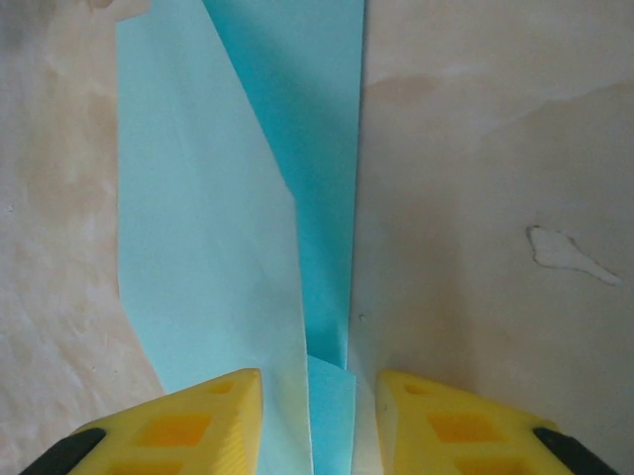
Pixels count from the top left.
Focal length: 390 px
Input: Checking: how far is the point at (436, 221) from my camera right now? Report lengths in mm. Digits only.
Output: 84
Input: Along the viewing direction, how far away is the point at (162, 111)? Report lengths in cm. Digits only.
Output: 12.6
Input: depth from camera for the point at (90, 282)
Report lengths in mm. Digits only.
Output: 160
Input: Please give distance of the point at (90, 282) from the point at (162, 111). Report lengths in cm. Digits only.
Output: 8.1
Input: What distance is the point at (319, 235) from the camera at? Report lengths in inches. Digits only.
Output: 3.9
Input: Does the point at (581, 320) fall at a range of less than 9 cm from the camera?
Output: Yep
